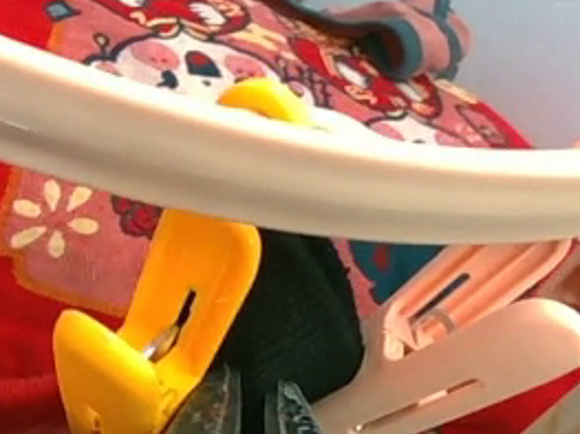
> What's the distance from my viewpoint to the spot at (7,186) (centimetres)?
Looks like 41.9 cm.
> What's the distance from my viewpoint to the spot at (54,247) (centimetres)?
Looks like 43.0 cm.
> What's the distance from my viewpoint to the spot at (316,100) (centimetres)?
Looks like 54.2 cm.
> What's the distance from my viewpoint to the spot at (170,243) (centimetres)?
Looks like 12.7 cm.
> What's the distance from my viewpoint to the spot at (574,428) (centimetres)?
Looks like 41.3 cm.
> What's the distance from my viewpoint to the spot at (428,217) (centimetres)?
Looks like 12.5 cm.
